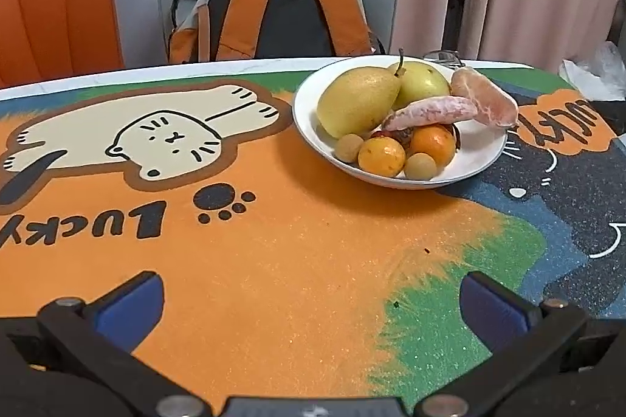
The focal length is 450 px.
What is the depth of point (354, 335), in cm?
29.9
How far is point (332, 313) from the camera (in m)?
0.312
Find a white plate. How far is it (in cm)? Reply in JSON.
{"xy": [481, 142], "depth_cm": 42.2}
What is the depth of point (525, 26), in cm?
171.1
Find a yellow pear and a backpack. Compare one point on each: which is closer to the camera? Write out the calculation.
Yellow pear: pixel (356, 101), depth ≈ 40.6 cm
Backpack: pixel (258, 5), depth ≈ 75.8 cm
Compare the depths: 40.6 < 75.8
Answer: yellow pear
